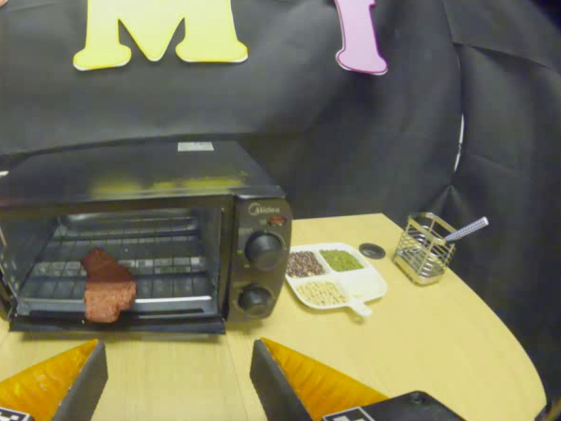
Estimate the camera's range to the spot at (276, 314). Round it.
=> approx. 38 cm
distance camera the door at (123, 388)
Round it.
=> approx. 23 cm
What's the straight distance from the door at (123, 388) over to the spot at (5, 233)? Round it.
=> approx. 24 cm
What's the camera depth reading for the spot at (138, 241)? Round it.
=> approx. 41 cm
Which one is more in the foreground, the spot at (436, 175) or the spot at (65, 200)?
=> the spot at (65, 200)
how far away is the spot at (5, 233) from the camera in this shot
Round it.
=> approx. 23 cm
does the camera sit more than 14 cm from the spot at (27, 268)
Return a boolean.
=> true
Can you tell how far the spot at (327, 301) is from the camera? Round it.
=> approx. 40 cm
